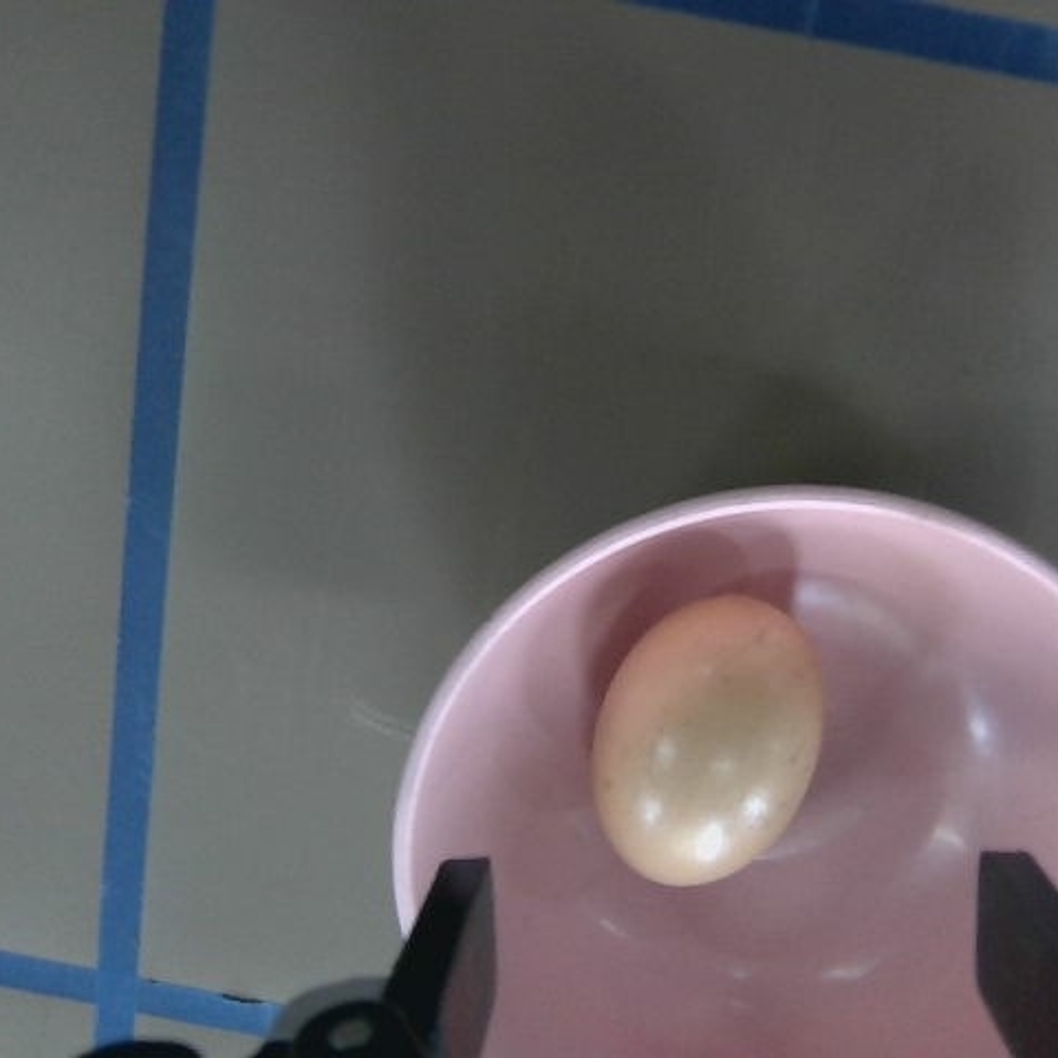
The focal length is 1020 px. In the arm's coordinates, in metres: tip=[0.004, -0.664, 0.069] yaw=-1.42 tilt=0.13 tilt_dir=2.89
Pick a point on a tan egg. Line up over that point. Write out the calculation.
Tan egg: at (708, 741)
Spot straight below the gripper: (727, 812)
Error right in the image ≈ -0.003 m
Error up in the image ≈ 0.012 m
Image right, in the arm's axes = (cos(yaw), sin(yaw)) = (cos(-1.42), sin(-1.42)) = (0.150, -0.989)
Image up, in the arm's axes = (-sin(yaw), cos(yaw)) = (0.989, 0.150)
Move = error right × image right + error up × image up = -0.003 × (0.150, -0.989) + 0.012 × (0.989, 0.150) = (0.011, 0.005) m
Goal = tip + move = (0.004, -0.664) + (0.011, 0.005) = (0.015, -0.659) m
Distance to move = √(0.011² + 0.005²) = 0.012 m
Lined up already (within 0.02 m)? 0.012 < 0.02, so yes
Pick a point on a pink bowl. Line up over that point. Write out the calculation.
Pink bowl: at (1043, 708)
Spot straight below the gripper: (727, 812)
Error right in the image ≈ 0.058 m
Error up in the image ≈ 0.017 m
Image right, in the arm's axes = (cos(yaw), sin(yaw)) = (cos(-1.42), sin(-1.42)) = (0.150, -0.989)
Image up, in the arm's axes = (-sin(yaw), cos(yaw)) = (0.989, 0.150)
Move = error right × image right + error up × image up = 0.058 × (0.150, -0.989) + 0.017 × (0.989, 0.150) = (0.026, -0.055) m
Goal = tip + move = (0.004, -0.664) + (0.026, -0.055) = (0.030, -0.719) m
Distance to move = √(0.026² + (-0.055)²) = 0.061 m
Lined up already (within 0.02 m)? 0.061 ≥ 0.02, so no
